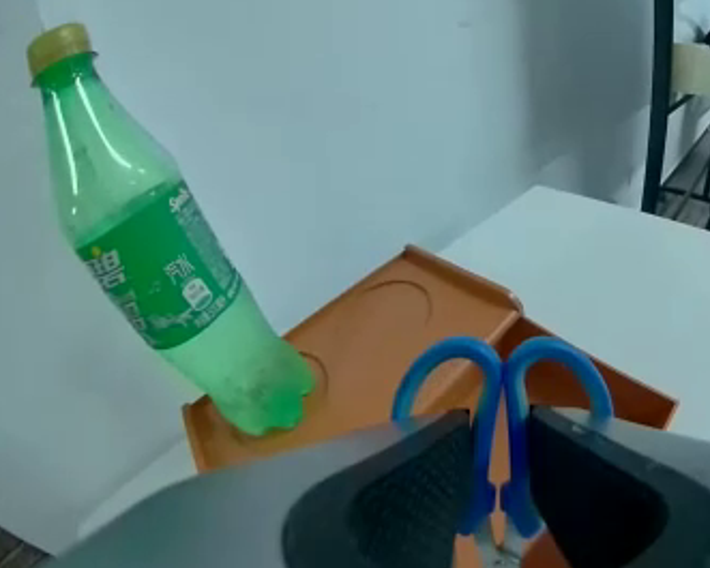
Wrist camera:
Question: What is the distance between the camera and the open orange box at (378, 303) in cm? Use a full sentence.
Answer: The open orange box at (378, 303) appears at a camera distance of 28.1 centimeters.

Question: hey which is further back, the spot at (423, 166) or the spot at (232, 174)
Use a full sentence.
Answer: Of the spot at (423, 166) and the spot at (232, 174), the one with the larger depth is the spot at (423, 166).

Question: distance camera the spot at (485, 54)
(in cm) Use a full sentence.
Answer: The range from the camera to the spot at (485, 54) is 51.3 centimeters.

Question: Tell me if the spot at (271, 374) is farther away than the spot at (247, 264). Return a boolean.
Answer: False

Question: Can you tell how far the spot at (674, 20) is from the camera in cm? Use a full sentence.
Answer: The camera sees the spot at (674, 20) at a depth of 29.3 centimeters.

